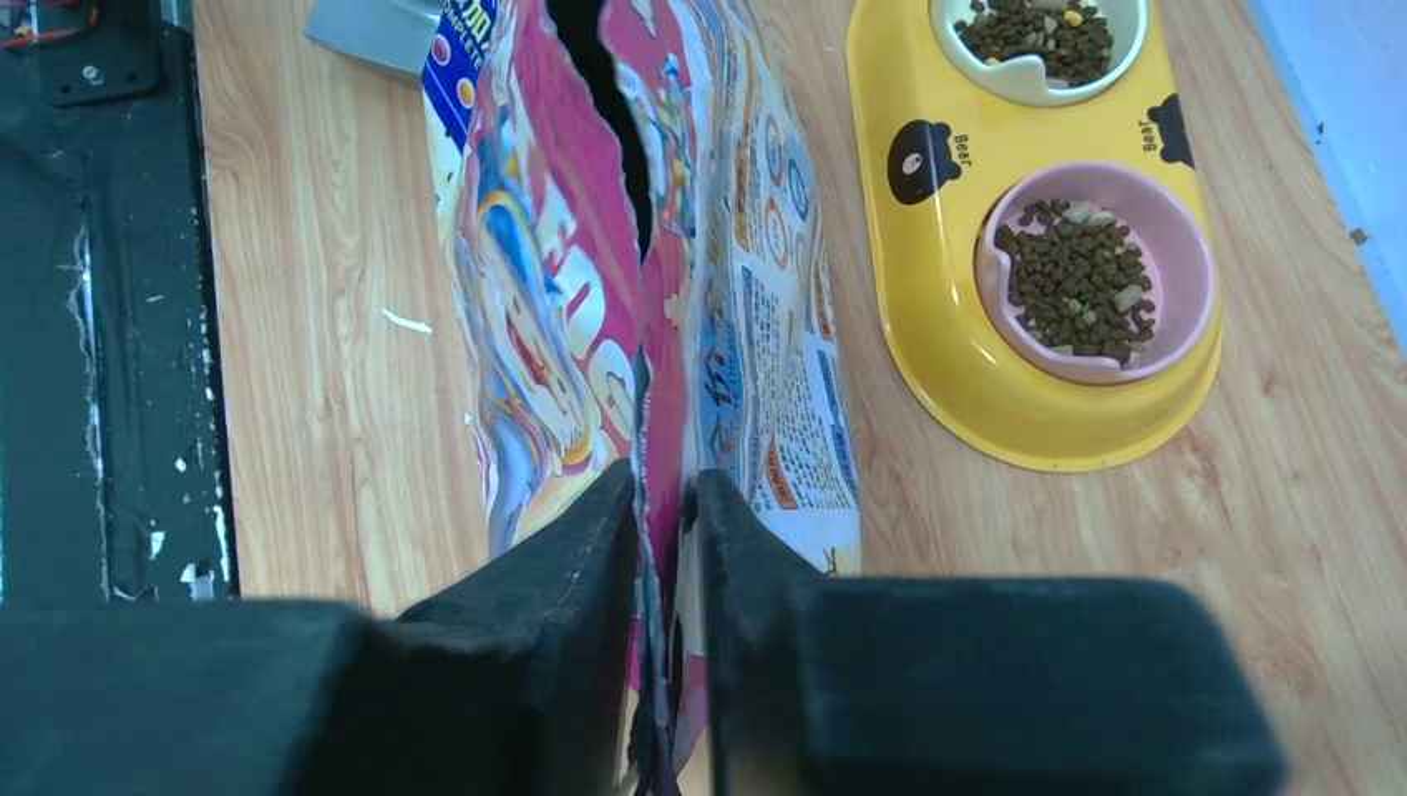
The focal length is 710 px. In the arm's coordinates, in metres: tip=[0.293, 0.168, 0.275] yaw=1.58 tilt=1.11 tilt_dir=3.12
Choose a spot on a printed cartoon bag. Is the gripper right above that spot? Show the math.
Printed cartoon bag: at (618, 145)
Going straight down, the gripper lands at: (668, 480)
Gap right in the picture ≈ -0.012 m
Gap up in the picture ≈ 0.074 m
Picture right, in the arm's axes = (cos(yaw), sin(yaw)) = (cos(1.58), sin(1.58)) = (-0.009, 1.000)
Picture up, in the arm's axes = (-sin(yaw), cos(yaw)) = (-1.000, -0.009)
Move = gap right × picture right + gap up × picture up = -0.012 × (-0.009, 1.000) + 0.074 × (-1.000, -0.009) = (-0.074, -0.013) m
Target = tip + move = (0.293, 0.168) + (-0.074, -0.013) = (0.219, 0.155) m
Length of the move = √((-0.074)² + (-0.013)²) = 0.075 m
Lined up (within 0.02 m)? 0.075 ≥ 0.02, so no
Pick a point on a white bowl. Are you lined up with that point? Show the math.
White bowl: at (1012, 78)
Going straight down, the gripper lands at: (668, 480)
Gap right in the picture ≈ 0.198 m
Gap up in the picture ≈ 0.253 m
Picture right, in the arm's axes = (cos(yaw), sin(yaw)) = (cos(1.58), sin(1.58)) = (-0.009, 1.000)
Picture up, in the arm's axes = (-sin(yaw), cos(yaw)) = (-1.000, -0.009)
Move = gap right × picture right + gap up × picture up = 0.198 × (-0.009, 1.000) + 0.253 × (-1.000, -0.009) = (-0.255, 0.196) m
Target = tip + move = (0.293, 0.168) + (-0.255, 0.196) = (0.038, 0.364) m
Length of the move = √((-0.255)² + 0.196²) = 0.322 m
Lined up (within 0.02 m)? 0.322 ≥ 0.02, so no
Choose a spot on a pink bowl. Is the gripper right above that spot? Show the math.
Pink bowl: at (1100, 183)
Going straight down, the gripper lands at: (668, 480)
Gap right in the picture ≈ 0.251 m
Gap up in the picture ≈ 0.196 m
Picture right, in the arm's axes = (cos(yaw), sin(yaw)) = (cos(1.58), sin(1.58)) = (-0.009, 1.000)
Picture up, in the arm's axes = (-sin(yaw), cos(yaw)) = (-1.000, -0.009)
Move = gap right × picture right + gap up × picture up = 0.251 × (-0.009, 1.000) + 0.196 × (-1.000, -0.009) = (-0.198, 0.249) m
Target = tip + move = (0.293, 0.168) + (-0.198, 0.249) = (0.095, 0.417) m
Length of the move = √((-0.198)² + 0.249²) = 0.318 m
Lined up (within 0.02 m)? 0.318 ≥ 0.02, so no
